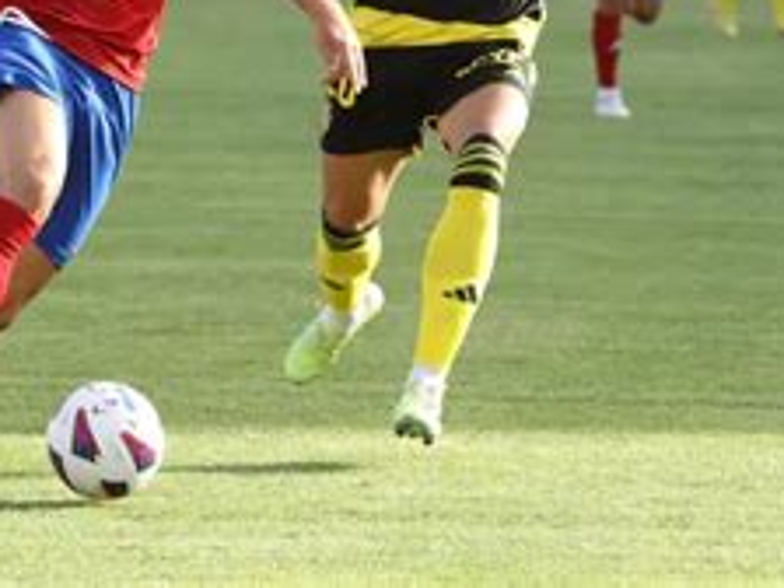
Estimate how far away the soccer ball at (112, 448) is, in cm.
868.0
